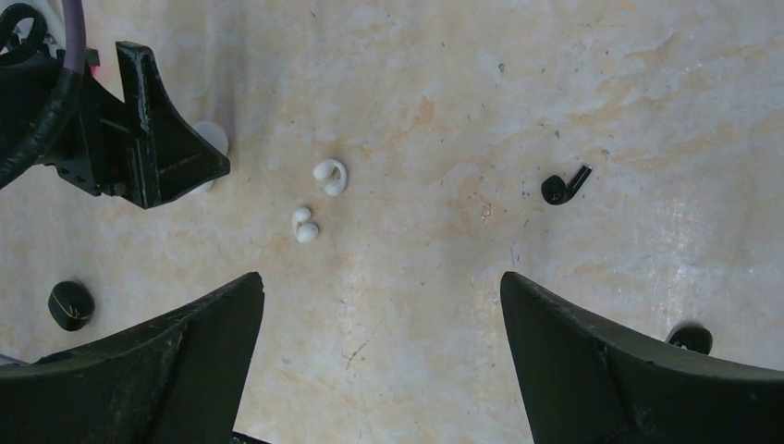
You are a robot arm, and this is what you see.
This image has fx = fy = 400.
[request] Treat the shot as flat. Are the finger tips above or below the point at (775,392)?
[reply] above
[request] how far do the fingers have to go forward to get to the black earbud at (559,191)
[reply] 0.088 metres
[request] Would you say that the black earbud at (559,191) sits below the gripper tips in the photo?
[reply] no
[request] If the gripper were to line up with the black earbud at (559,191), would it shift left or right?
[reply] right
